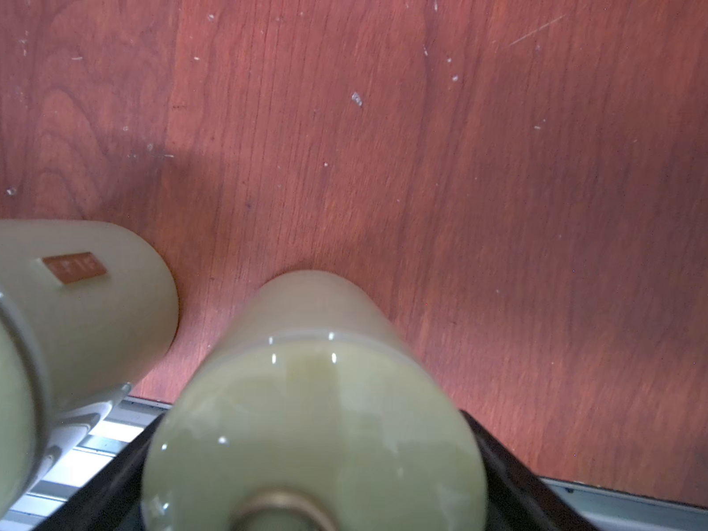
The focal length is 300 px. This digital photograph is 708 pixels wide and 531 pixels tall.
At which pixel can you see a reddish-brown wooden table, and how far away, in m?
(500, 160), 0.153 m

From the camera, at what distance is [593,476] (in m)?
0.181

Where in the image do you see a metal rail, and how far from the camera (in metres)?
(105, 436), 0.138 metres

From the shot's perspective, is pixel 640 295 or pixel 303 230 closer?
pixel 303 230

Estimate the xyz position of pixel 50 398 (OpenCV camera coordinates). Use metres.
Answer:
(-0.074, 0.030, 0.063)

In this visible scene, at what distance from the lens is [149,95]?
0.413ft

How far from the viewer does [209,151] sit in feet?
0.435

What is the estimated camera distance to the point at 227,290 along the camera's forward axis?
0.464 ft

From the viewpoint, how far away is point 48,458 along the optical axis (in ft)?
0.221

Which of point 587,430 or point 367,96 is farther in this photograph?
point 587,430

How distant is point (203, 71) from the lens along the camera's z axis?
5.05 inches

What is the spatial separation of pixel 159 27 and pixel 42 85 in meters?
0.060

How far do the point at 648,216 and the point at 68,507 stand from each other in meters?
0.239

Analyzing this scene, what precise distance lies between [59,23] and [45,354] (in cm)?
14.7

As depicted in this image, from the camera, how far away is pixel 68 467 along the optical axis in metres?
0.137

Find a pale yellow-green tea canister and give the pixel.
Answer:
(307,331)

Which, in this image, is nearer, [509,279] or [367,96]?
[367,96]

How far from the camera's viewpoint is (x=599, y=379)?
0.174m

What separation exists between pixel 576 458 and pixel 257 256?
0.197 metres

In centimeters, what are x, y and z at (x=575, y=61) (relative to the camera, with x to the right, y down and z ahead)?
(10.1, -8.8, 15.2)
